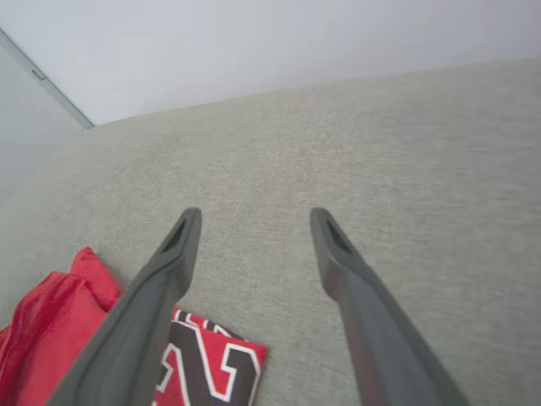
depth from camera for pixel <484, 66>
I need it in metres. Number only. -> 0.275
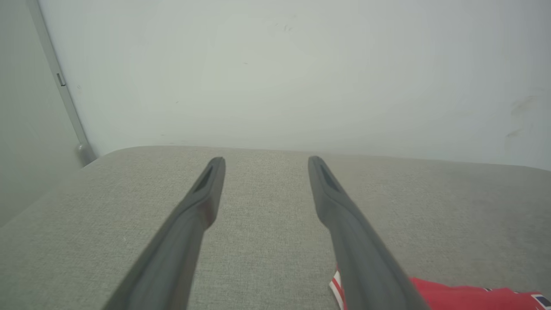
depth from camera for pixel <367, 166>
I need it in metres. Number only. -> 0.416
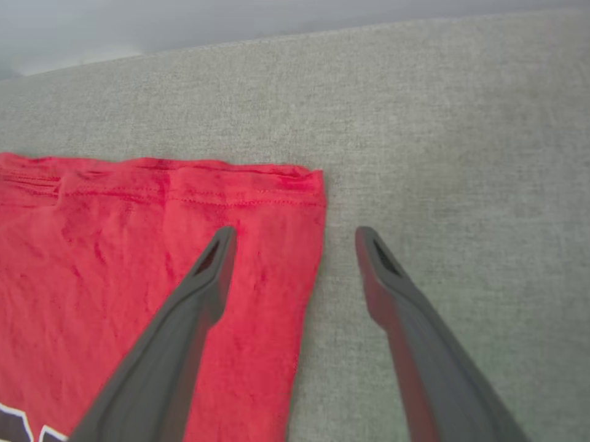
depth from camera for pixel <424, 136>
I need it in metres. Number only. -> 0.158
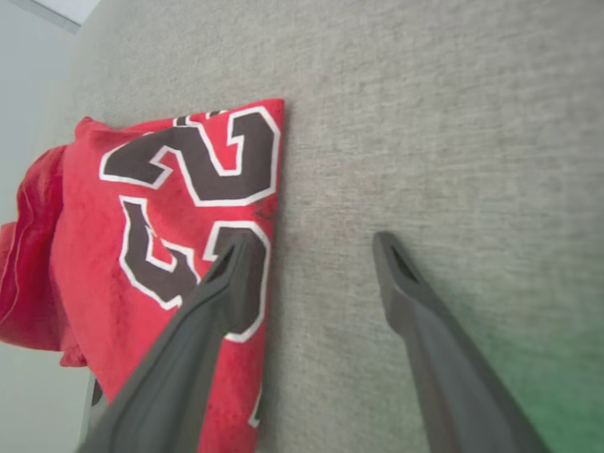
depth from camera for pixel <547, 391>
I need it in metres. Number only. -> 0.071
